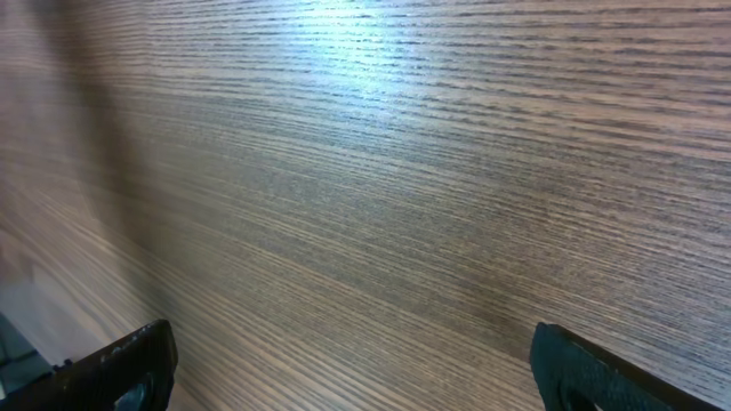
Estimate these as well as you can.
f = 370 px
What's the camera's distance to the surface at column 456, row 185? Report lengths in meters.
Close to 0.137 meters.
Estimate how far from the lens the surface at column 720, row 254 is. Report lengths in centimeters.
Somewhere near 10.0 centimeters.
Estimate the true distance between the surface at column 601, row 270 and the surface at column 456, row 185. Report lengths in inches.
roughly 2.1 inches
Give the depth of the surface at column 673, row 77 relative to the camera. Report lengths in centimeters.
It's about 9.7 centimeters away.
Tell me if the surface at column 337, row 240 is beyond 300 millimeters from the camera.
No.
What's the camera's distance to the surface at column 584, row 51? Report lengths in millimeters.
It's roughly 107 millimeters from the lens.
